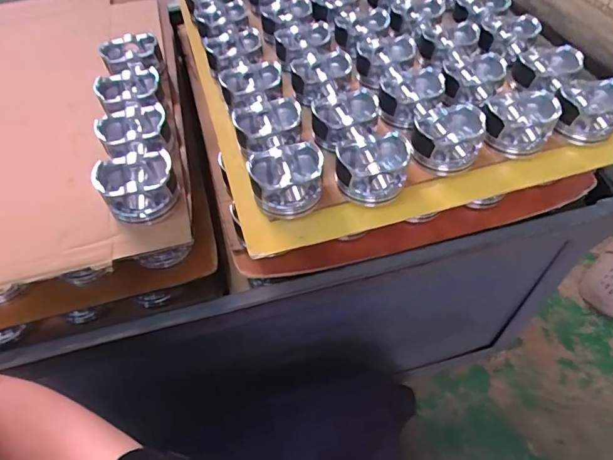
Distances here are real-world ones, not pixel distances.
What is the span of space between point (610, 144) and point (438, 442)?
2.603 feet

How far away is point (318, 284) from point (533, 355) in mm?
883

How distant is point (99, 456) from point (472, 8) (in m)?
0.74

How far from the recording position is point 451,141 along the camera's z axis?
50.0 cm

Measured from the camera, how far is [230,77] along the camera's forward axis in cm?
59.7

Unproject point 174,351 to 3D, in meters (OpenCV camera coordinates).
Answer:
(-0.155, 0.143, 0.526)

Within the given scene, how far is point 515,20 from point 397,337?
0.51 metres

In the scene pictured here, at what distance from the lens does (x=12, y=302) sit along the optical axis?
0.50m

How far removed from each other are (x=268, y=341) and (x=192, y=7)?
1.667ft

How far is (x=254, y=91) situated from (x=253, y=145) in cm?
8.8

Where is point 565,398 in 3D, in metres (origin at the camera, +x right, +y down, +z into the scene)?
(0.615, 0.401, 1.062)

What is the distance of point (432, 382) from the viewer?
104.7 cm

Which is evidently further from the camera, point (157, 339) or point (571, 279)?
point (571, 279)

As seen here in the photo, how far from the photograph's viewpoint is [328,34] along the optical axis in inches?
26.10

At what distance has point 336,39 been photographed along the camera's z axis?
692mm

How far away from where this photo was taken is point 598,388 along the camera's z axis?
1077 millimetres

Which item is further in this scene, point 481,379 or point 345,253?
point 481,379

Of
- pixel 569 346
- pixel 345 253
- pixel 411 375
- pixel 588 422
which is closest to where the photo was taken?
pixel 345 253

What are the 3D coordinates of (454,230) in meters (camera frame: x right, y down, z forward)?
(0.190, 0.001, 0.576)

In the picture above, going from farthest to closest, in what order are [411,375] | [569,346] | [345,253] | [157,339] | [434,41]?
[569,346], [411,375], [434,41], [345,253], [157,339]

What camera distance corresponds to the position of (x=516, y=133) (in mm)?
521

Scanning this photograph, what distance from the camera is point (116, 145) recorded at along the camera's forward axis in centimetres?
51.6

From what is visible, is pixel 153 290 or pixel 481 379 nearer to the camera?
pixel 153 290
